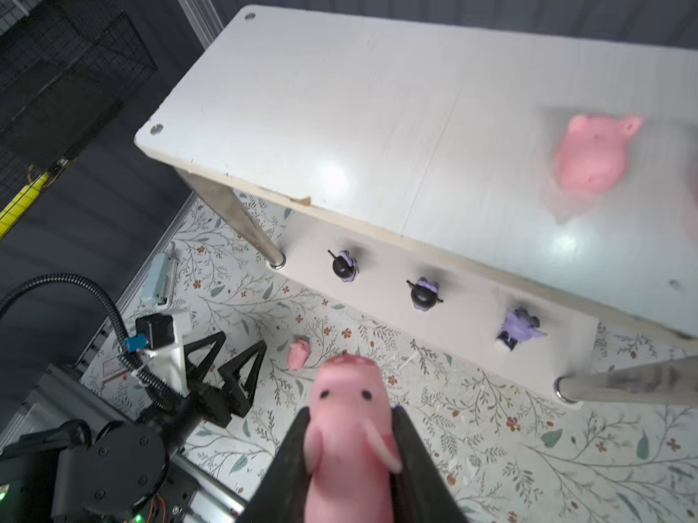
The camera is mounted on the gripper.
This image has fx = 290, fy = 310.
farther from lens, the spot at pixel [118, 269] or the pink pig at [347, 435]: the spot at pixel [118, 269]
real distance the spot at pixel [422, 98] to the pink pig at [347, 435]: 226 millimeters
camera-to-spot at pixel [166, 379] distance: 332 millimeters
the spot at pixel [614, 132] camera distance: 156 millimeters
the spot at pixel [478, 438] z-depth: 428 millimeters
